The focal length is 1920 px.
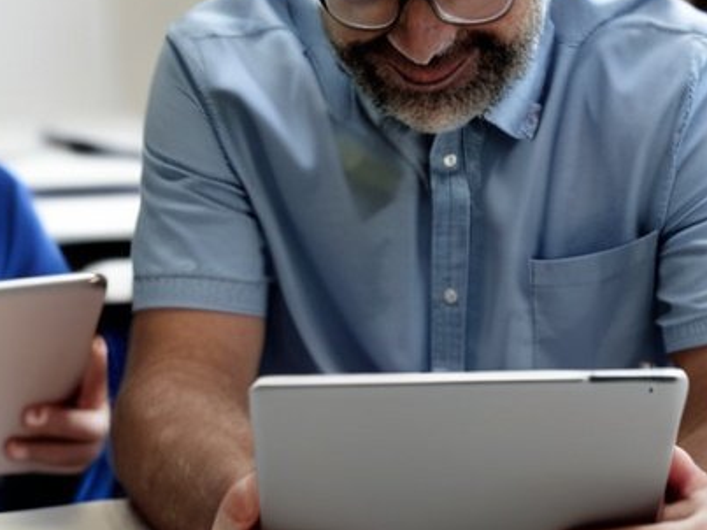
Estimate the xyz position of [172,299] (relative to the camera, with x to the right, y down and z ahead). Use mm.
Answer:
(-152, 29, 1625)

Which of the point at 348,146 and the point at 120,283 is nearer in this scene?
the point at 348,146

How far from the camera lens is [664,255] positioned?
1.65m

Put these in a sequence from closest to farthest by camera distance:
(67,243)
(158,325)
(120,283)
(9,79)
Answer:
1. (158,325)
2. (120,283)
3. (67,243)
4. (9,79)

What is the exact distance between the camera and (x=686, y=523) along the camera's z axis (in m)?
1.23

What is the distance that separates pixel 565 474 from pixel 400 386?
0.44ft

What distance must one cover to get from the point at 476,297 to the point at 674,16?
31cm

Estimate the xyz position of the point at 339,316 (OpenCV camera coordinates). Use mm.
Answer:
(-12, 46, 1711)

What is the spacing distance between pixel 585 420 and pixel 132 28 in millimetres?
5323

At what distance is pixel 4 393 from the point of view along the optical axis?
178cm

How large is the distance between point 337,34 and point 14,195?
0.76m

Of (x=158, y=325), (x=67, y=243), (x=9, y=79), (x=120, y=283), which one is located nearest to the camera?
(x=158, y=325)

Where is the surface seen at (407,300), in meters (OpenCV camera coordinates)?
(0.05, 0.03, 1.68)

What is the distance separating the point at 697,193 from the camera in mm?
1637

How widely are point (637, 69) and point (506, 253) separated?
0.20 metres

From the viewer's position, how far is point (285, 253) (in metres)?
1.69

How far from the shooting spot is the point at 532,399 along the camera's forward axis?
45.9 inches

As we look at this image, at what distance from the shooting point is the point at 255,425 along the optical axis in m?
1.18

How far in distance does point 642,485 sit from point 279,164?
22.3 inches

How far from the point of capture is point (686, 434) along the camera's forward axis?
1520 mm

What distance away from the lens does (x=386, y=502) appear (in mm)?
1229

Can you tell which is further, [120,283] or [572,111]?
[120,283]

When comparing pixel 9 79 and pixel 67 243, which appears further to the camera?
pixel 9 79
